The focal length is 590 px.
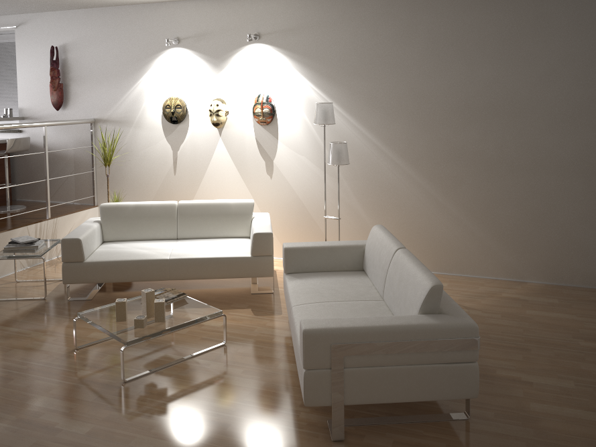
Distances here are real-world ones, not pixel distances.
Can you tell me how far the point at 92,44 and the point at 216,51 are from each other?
1.66 m

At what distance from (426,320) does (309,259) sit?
1587 millimetres

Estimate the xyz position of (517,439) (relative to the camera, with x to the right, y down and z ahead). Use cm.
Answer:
(109, 106, 314)

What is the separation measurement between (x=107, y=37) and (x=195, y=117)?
1.48 metres

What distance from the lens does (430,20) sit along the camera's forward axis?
533 cm

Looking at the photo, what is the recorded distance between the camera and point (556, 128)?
5165 millimetres

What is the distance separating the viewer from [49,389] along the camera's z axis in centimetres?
368

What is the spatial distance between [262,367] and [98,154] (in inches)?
161

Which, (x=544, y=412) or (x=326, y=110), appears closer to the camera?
(x=544, y=412)

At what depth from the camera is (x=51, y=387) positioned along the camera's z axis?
371cm

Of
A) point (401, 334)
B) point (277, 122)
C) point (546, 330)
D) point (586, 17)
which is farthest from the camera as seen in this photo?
point (277, 122)

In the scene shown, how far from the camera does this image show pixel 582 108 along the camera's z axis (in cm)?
506

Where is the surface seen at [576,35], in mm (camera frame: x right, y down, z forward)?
(2415, -1617, 4943)

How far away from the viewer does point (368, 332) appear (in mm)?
3030

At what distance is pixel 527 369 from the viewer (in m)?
3.87

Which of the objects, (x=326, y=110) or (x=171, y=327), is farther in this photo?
(x=326, y=110)

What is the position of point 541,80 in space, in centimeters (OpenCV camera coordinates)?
(216, -127, 512)

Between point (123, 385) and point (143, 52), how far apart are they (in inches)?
159

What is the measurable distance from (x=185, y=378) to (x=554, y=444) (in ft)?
6.83

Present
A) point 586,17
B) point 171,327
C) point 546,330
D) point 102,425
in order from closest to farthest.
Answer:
point 102,425
point 171,327
point 546,330
point 586,17

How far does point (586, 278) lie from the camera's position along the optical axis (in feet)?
17.6

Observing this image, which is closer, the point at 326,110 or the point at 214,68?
the point at 326,110

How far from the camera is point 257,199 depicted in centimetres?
633
